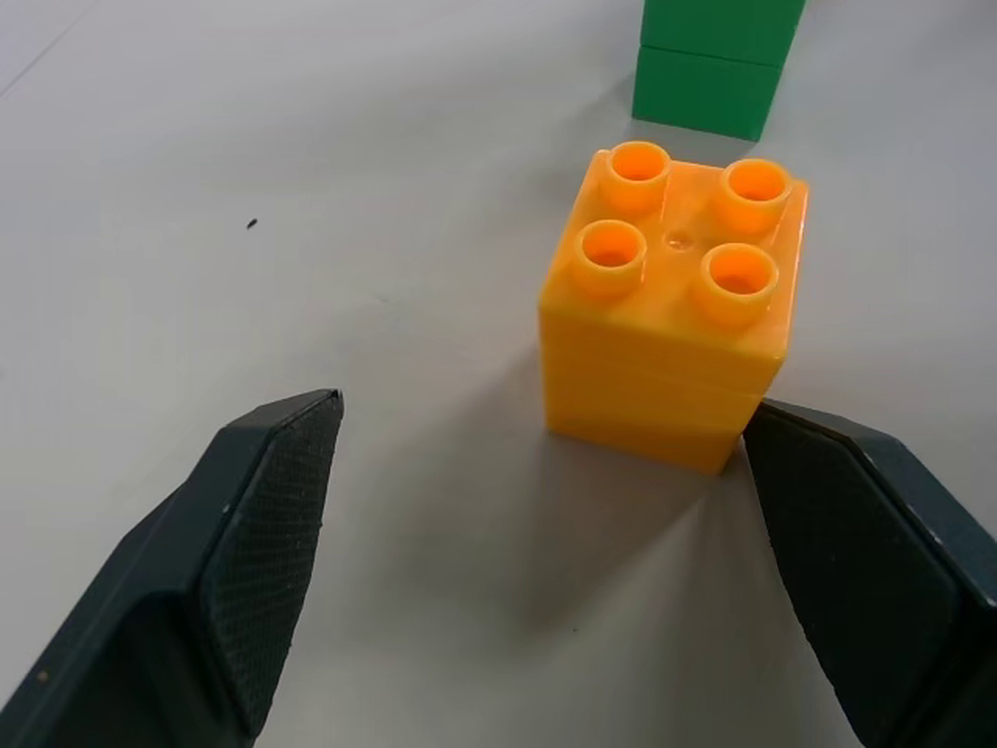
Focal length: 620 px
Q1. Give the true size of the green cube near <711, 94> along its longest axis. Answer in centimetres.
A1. 3.0

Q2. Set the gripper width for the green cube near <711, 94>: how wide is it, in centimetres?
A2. 1.6

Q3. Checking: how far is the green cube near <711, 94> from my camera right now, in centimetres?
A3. 13.8

